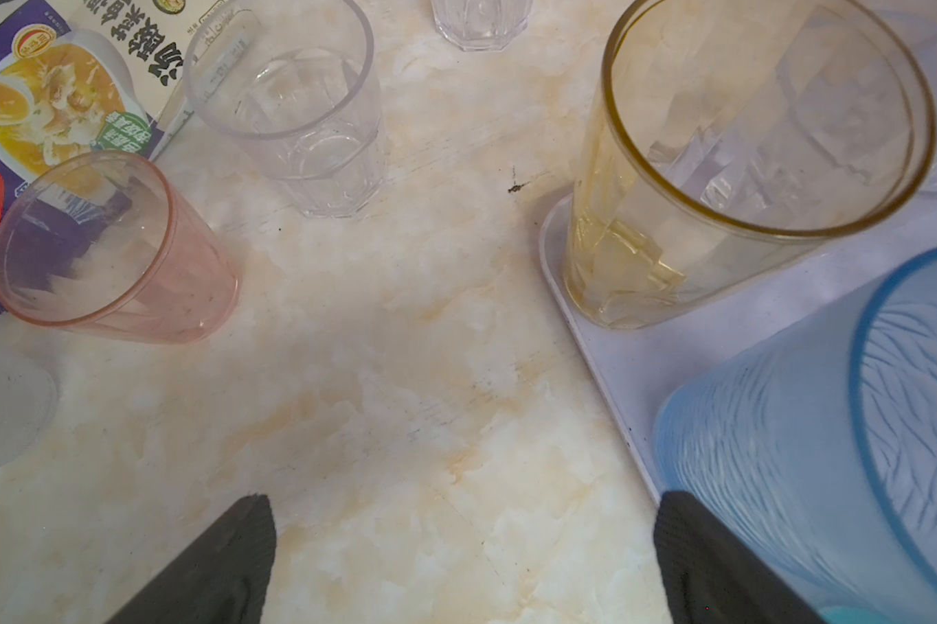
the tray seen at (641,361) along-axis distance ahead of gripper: 13 cm.
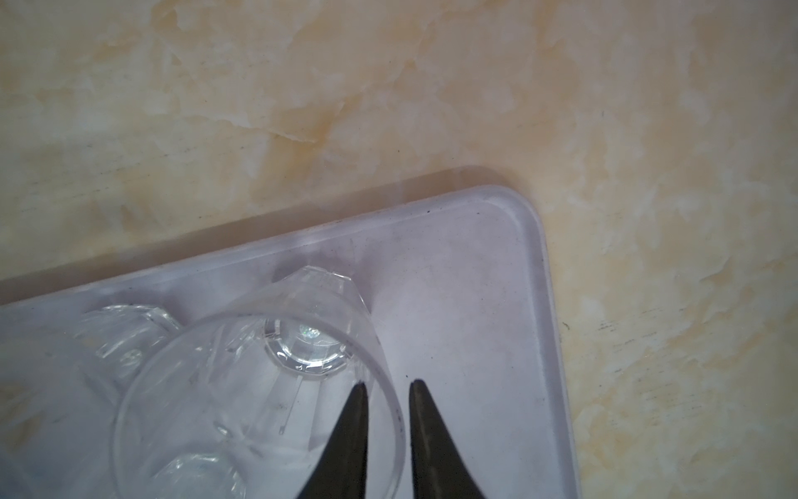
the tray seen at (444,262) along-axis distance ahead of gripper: 8 cm.
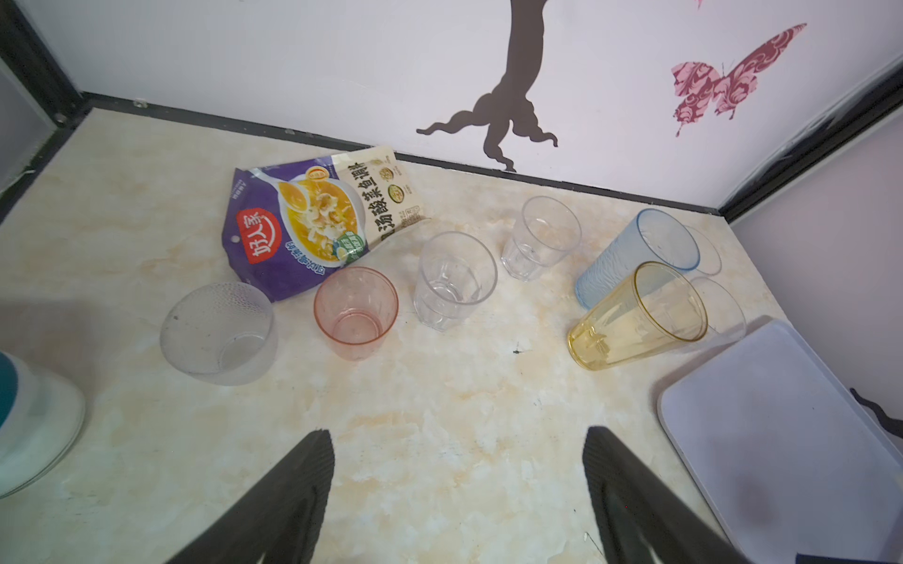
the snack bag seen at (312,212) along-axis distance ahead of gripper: 33 cm.
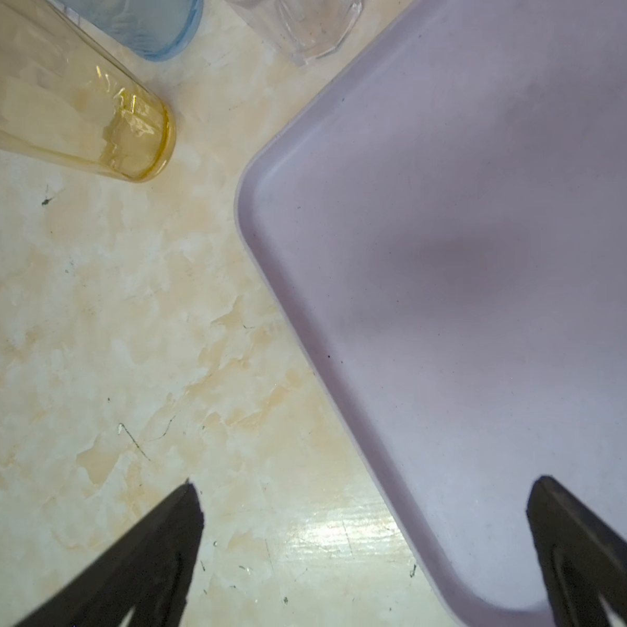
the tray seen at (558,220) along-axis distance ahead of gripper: 10 cm.
